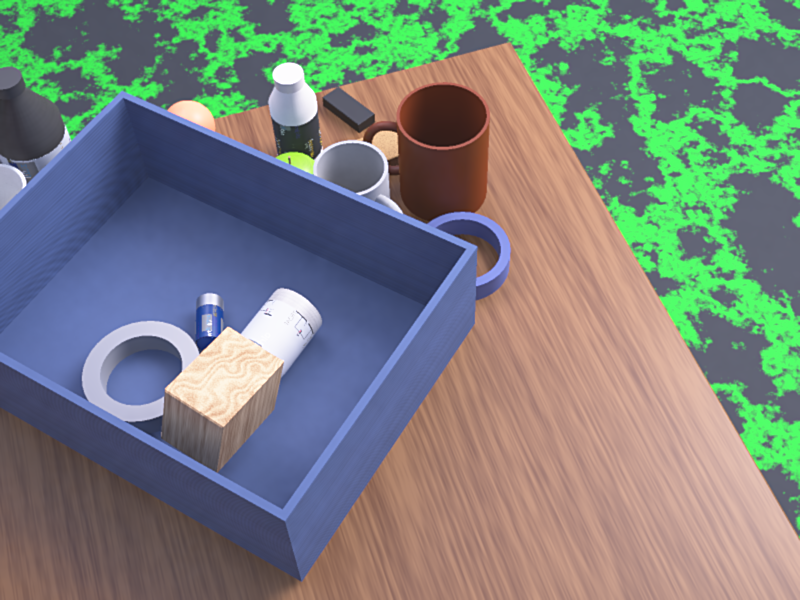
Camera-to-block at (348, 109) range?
49.2 inches

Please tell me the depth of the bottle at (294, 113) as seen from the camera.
45.1 inches

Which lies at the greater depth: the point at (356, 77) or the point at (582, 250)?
the point at (356, 77)

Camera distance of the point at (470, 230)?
45.4 inches

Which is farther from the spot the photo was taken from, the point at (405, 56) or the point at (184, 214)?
the point at (405, 56)

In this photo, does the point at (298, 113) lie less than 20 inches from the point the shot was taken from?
no

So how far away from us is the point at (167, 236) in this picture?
46.0 inches

